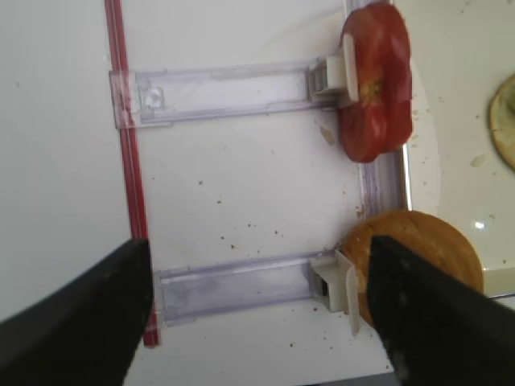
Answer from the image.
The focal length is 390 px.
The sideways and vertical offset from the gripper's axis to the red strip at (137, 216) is 8 cm left and 6 cm down.
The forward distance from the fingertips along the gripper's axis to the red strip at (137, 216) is 14 cm.
